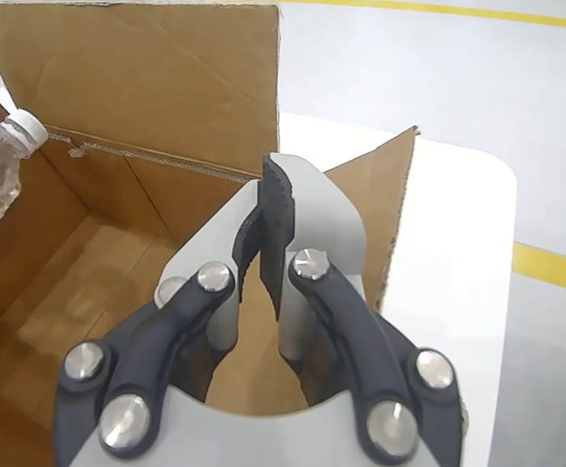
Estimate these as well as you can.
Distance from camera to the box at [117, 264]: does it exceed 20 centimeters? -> Yes
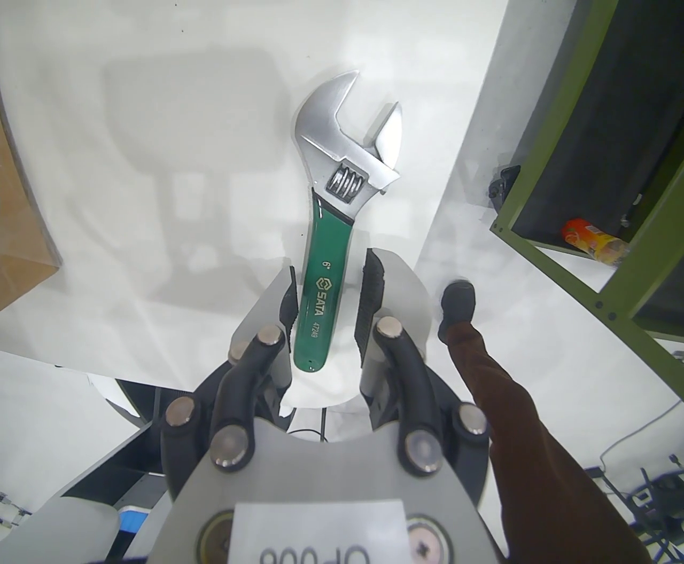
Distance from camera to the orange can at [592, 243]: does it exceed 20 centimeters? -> Yes
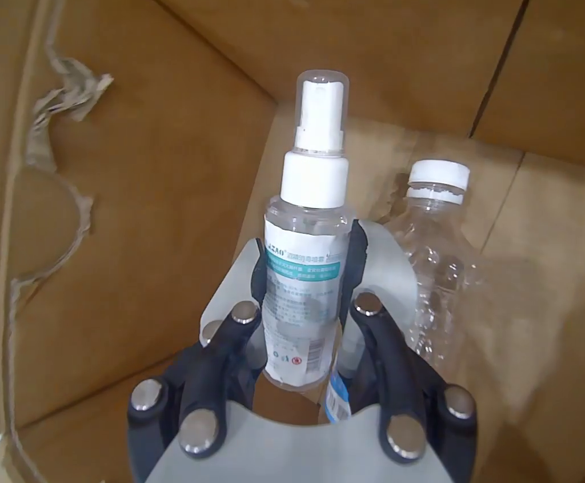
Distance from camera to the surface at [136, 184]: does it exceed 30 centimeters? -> No
